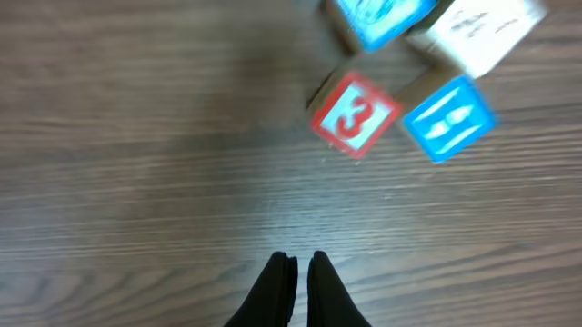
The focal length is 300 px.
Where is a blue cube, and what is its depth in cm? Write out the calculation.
Location: (449, 122)
Edges: (419, 143), (482, 96)
Apparent size = √((482 − 419)² + (143 − 96)²) = 79 px
Actual size ≈ 3.3 cm
Depth = focal length × actual size ÷ apparent size = 300 × 3.3 ÷ 79 = 12.5 cm
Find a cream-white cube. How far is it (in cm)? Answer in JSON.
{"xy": [471, 31], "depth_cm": 11.6}
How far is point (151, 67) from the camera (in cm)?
15.2
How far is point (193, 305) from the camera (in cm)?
21.3
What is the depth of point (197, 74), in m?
0.153
